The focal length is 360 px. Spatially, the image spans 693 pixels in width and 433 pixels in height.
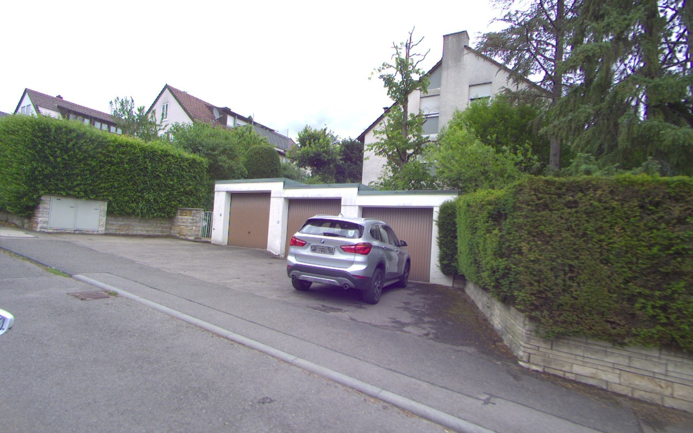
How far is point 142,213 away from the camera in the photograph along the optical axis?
14734 millimetres

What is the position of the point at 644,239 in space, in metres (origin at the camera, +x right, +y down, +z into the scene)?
(3.03, 0.13, 3.64)

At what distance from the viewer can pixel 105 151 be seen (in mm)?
13217

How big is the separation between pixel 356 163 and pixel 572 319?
2932 cm

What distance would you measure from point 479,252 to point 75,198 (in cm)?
1357

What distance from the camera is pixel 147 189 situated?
14.8 metres

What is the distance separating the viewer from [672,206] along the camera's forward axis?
3.59m

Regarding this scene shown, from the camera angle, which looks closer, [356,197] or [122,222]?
[356,197]

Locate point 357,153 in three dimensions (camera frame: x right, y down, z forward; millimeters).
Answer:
(794, -6092, 30878)

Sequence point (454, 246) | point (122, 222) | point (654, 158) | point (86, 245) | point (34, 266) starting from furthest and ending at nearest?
point (122, 222)
point (86, 245)
point (454, 246)
point (34, 266)
point (654, 158)

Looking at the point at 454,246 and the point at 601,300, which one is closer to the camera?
the point at 601,300

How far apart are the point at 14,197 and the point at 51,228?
1548 millimetres

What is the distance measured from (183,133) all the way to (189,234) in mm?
5708

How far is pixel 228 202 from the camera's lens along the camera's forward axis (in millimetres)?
14734

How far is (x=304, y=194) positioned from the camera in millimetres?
12583

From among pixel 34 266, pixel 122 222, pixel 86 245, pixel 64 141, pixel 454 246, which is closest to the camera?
pixel 34 266

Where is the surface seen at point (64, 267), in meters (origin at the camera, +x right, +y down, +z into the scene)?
(-5.49, 0.77, 6.89)

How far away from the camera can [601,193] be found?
3.89 metres

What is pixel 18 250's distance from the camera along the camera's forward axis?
796 centimetres

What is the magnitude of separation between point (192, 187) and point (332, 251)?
12.5 meters

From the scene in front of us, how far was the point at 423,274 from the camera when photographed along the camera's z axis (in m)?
10.5

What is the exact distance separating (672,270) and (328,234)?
5.16 meters

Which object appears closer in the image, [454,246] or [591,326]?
[591,326]
